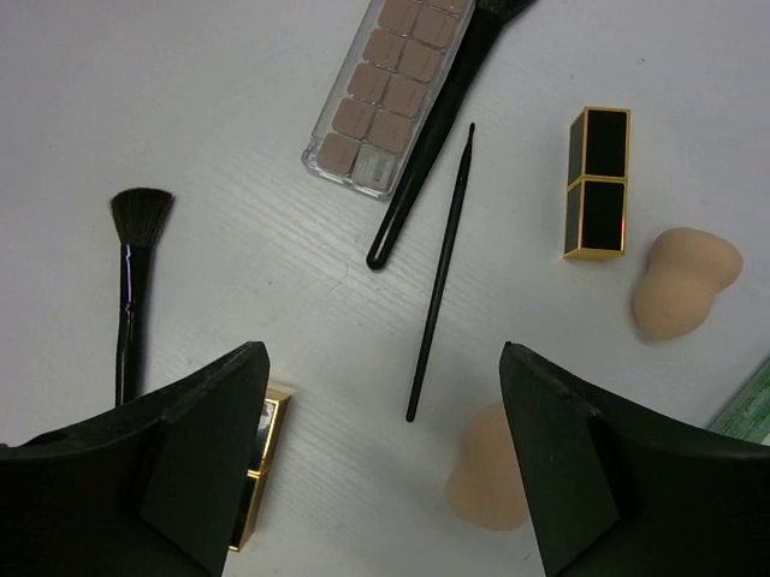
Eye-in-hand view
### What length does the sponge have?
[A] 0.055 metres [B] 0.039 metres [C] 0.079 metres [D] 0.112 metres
A

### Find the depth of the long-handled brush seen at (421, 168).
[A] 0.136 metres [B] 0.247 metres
B

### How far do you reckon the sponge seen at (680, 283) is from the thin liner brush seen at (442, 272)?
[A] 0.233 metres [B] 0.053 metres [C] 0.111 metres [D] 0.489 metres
C

